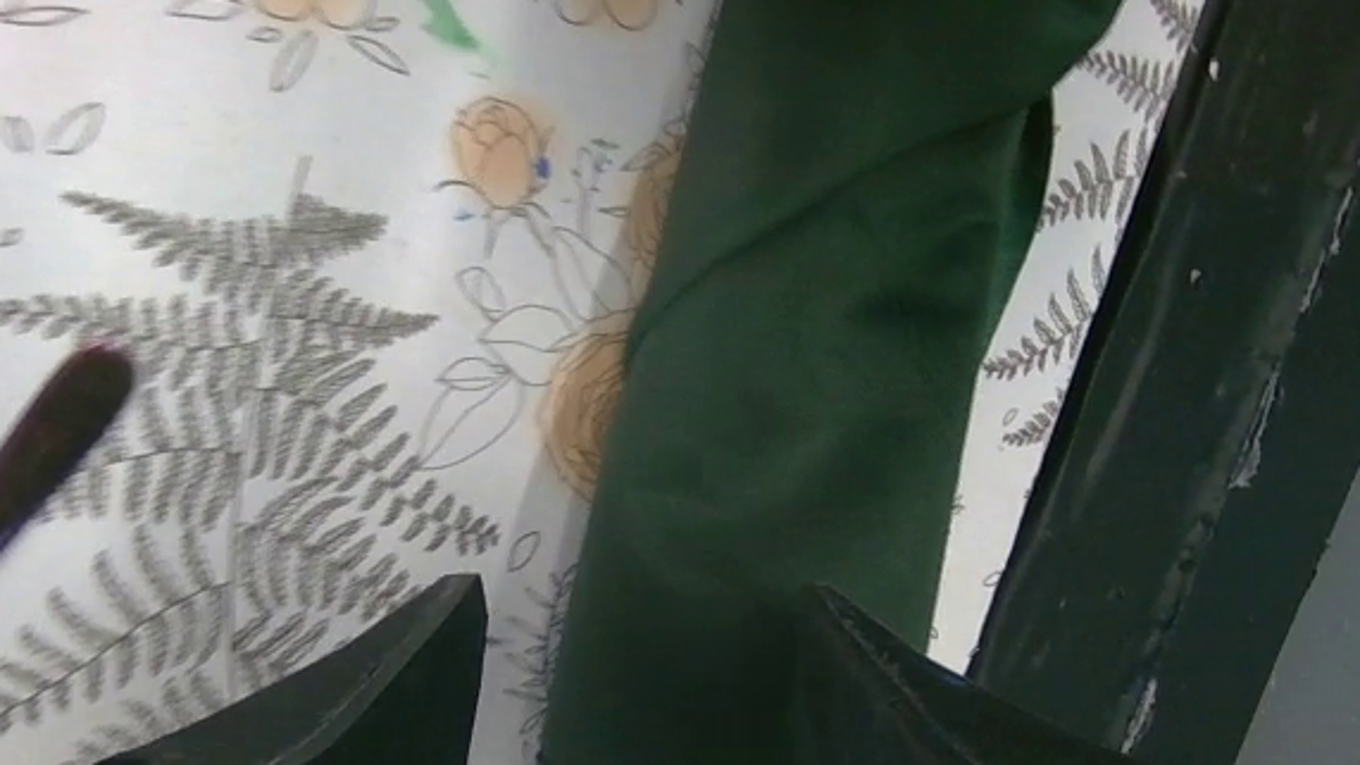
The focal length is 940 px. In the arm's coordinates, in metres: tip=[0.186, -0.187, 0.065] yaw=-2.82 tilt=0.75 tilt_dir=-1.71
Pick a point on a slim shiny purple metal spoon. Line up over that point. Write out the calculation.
Slim shiny purple metal spoon: at (79, 403)
Going straight down, the gripper lands at: (580, 553)
Offset right in the picture ≈ -0.082 m
Offset up in the picture ≈ 0.030 m
Picture right, in the arm's axes = (cos(yaw), sin(yaw)) = (cos(-2.82), sin(-2.82)) = (-0.949, -0.316)
Picture up, in the arm's axes = (-sin(yaw), cos(yaw)) = (0.316, -0.949)
Move = offset right · picture right + offset up · picture up = -0.082 · (-0.949, -0.316) + 0.030 · (0.316, -0.949) = (0.087, -0.003) m
Target = tip + move = (0.186, -0.187) + (0.087, -0.003) = (0.273, -0.190) m
Length of the move = √(0.087² + (-0.003)²) = 0.087 m
Already lined up (within 0.02 m)? 0.087 ≥ 0.02, so no
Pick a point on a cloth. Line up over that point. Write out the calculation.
Cloth: at (863, 182)
Going straight down, the gripper lands at: (580, 553)
Offset right in the picture ≈ 0.057 m
Offset up in the picture ≈ 0.069 m
Picture right, in the arm's axes = (cos(yaw), sin(yaw)) = (cos(-2.82), sin(-2.82)) = (-0.949, -0.316)
Picture up, in the arm's axes = (-sin(yaw), cos(yaw)) = (0.316, -0.949)
Move = offset right · picture right + offset up · picture up = 0.057 · (-0.949, -0.316) + 0.069 · (0.316, -0.949) = (-0.032, -0.083) m
Target = tip + move = (0.186, -0.187) + (-0.032, -0.083) = (0.154, -0.270) m
Length of the move = √((-0.032)² + (-0.083)²) = 0.089 m
Already lined up (within 0.02 m)? 0.089 ≥ 0.02, so no
